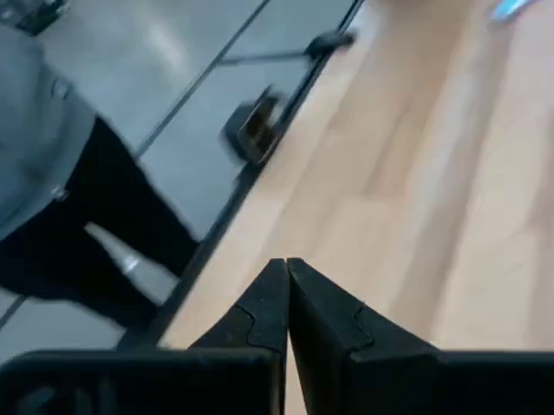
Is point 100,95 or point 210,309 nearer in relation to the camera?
point 210,309

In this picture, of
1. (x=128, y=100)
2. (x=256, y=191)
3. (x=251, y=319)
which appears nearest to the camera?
(x=251, y=319)

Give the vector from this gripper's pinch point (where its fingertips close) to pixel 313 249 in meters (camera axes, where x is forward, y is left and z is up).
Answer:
(0.185, -0.026, -0.014)

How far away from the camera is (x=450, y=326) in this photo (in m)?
0.225

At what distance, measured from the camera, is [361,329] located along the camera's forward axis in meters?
0.065

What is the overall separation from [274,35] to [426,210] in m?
2.465

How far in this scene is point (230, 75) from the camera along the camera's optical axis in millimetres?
2335

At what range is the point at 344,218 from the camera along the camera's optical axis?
302mm

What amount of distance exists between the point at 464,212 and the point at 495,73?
0.153 metres

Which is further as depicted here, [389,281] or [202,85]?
[202,85]

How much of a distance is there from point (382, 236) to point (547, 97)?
17.1 cm

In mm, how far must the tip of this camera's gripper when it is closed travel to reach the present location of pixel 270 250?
199

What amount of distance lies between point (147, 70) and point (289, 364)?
3.150m

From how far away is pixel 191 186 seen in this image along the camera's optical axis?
1.796 metres

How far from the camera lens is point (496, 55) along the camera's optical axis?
0.351 metres

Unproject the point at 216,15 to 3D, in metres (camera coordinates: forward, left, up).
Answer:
(3.122, 0.520, 1.632)

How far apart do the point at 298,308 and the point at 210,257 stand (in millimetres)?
253

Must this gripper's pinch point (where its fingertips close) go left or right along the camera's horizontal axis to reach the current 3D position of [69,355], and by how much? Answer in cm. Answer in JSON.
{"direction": "left", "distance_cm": 2.1}

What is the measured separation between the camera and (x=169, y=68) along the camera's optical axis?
110.46 inches

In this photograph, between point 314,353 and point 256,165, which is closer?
point 314,353

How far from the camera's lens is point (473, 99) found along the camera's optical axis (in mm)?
329

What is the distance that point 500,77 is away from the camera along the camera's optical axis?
1.094 feet

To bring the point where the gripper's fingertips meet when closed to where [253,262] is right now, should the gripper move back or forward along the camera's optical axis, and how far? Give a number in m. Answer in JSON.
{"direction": "forward", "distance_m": 0.197}

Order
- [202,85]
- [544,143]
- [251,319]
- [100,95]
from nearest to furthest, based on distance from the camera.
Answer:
[251,319] → [544,143] → [202,85] → [100,95]

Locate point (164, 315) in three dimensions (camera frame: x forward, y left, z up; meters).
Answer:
(0.304, 0.095, -0.091)

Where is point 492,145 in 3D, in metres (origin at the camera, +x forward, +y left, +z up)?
(0.294, -0.162, 0.047)

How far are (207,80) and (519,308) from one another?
96.89 inches
